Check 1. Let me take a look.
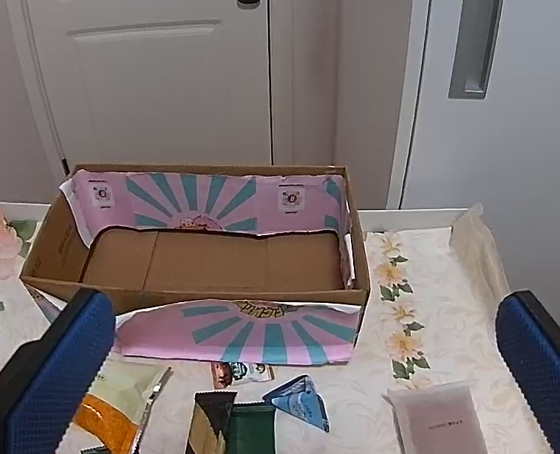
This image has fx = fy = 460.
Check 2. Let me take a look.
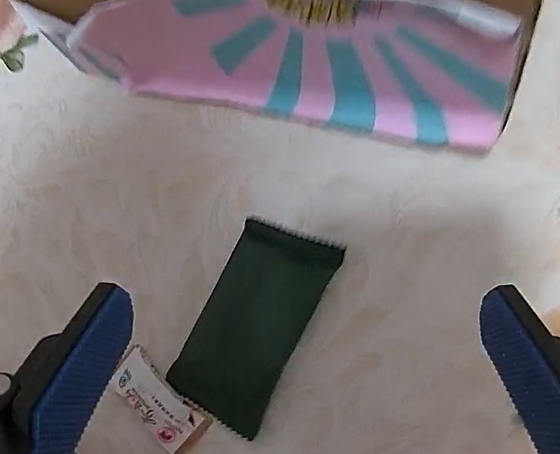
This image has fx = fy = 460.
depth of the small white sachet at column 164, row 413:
0.195 metres
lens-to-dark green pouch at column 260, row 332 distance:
0.196 metres
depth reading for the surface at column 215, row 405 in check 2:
0.193 metres
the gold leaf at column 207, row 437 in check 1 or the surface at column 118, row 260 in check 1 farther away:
the surface at column 118, row 260 in check 1
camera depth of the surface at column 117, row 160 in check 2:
0.266 metres
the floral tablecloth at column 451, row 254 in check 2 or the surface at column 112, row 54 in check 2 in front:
the floral tablecloth at column 451, row 254 in check 2
